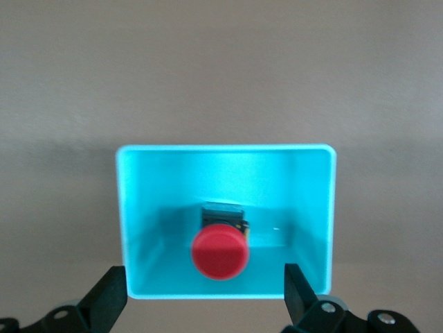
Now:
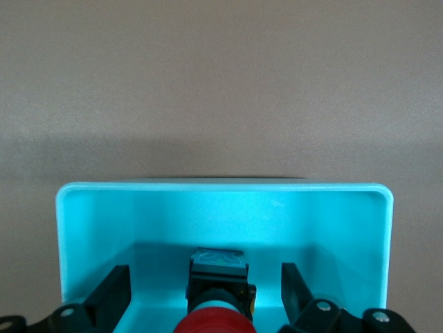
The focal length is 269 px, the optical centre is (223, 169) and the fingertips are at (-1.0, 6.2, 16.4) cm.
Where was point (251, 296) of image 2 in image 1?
[244, 228]
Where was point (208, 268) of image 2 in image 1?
[214, 212]
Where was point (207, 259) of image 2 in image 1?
[213, 207]
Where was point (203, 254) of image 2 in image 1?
[211, 205]
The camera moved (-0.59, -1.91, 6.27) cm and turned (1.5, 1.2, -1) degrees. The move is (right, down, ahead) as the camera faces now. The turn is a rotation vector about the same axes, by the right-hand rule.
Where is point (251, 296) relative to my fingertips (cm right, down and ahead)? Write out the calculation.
Same point in image 1: (244, 228)
Lens distortion: small
Corrected for the turn = (244, 228) rotated by (-1.5, -1.2, 1) degrees = (237, 236)
Disparity in y = 236 - 296 = -60 px
Pixels from centre = 236 - 169 = 67 px
Depth = (focal length * move down - pixels from centre * move ahead) / disparity = (269 * (-1.91) - 67 * 6.27) / (-60) = (-513.79 - 420.09) / (-60) = -933.88 / (-60) = 15.6 cm
Right of the camera = (x - centre x) * depth / focal length = (251 - 223) * 15.6 / 269 = 1.6 cm
Down from the camera = (y - centre y) * depth / focal length = (296 - 169) * 15.6 / 269 = 7.4 cm
From the fingertips = (right, down, depth) - fingertips = (1.6, 7.4, 15.6) - (-1.0, 6.2, 16.4) = (2.6, 1.2, -0.8) cm
Is that point where the fingertips would close? maybe
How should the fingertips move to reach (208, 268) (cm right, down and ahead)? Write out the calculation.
Same point in image 1: (214, 212)
Lens distortion: small
Corrected for the turn = (214, 212) rotated by (-1.5, -1.2, 1) degrees = (207, 219)
Disparity in y = 219 - 268 = -49 px
Pixels from centre = 219 - 169 = 50 px
Depth = (focal length * move down - pixels from centre * move ahead) / disparity = (269 * (-1.91) - 50 * 6.27) / (-49) = (-513.79 - 313.5) / (-49) = -827.29 / (-49) = 16.9 cm
Right of the camera = (x - centre x) * depth / focal length = (208 - 223) * 16.9 / 269 = -0.9 cm
Down from the camera = (y - centre y) * depth / focal length = (268 - 169) * 16.9 / 269 = 6.2 cm
From the fingertips = (right, down, depth) - fingertips = (-0.9, 6.2, 16.9) - (-1.0, 6.2, 16.4) = (0.1, 0.0, 0.5) cm
Is that point where the fingertips would close? yes
